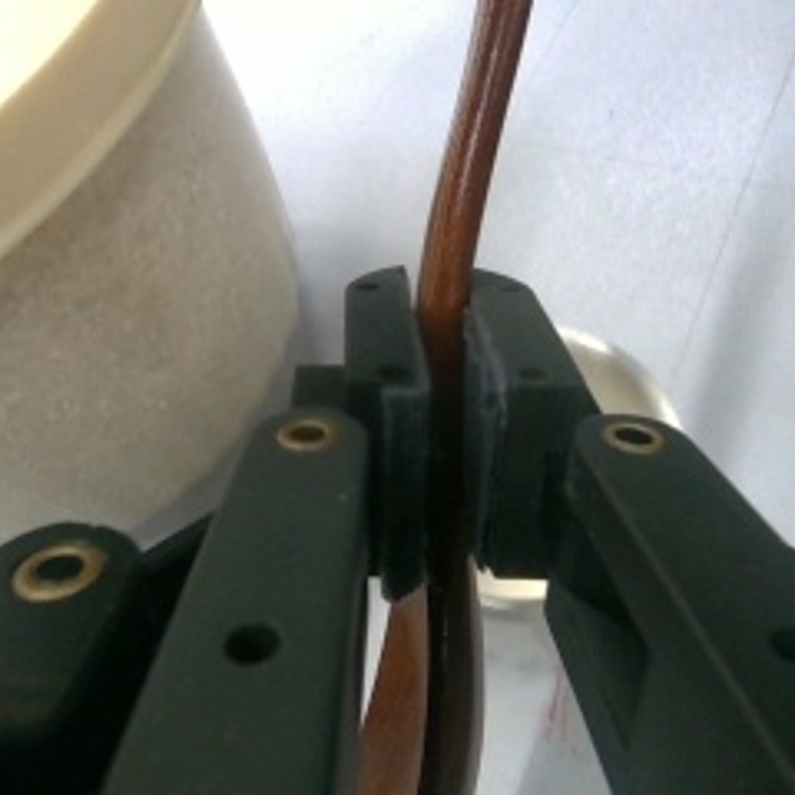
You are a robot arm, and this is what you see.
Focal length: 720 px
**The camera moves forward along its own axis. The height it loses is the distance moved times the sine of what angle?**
About 59°.

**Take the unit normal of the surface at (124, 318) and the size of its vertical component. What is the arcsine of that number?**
About 3°.

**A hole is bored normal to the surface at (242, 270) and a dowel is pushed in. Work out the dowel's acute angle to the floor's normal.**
About 86°.

